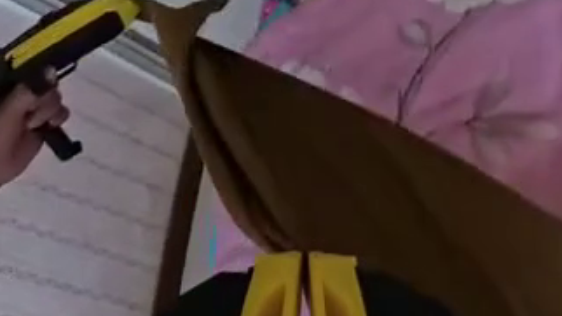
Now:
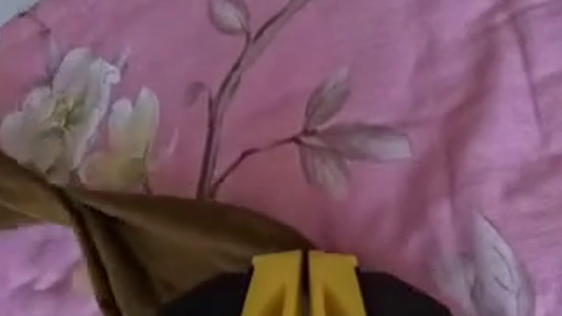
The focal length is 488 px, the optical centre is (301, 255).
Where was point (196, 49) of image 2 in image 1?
[387, 59]
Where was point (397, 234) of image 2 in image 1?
[546, 194]
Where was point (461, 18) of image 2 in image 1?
out of view
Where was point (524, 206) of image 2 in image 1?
out of view
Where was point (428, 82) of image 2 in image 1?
out of view
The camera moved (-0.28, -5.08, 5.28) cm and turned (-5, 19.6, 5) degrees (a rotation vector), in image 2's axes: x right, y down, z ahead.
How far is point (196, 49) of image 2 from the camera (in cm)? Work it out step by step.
Same point in image 1: (387, 59)
Lens distortion: too large to triangulate
Depth ≈ 27.1 cm
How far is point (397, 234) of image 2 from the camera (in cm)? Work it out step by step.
Same point in image 1: (546, 194)
Lens distortion: too large to triangulate
Depth ≈ 20.3 cm
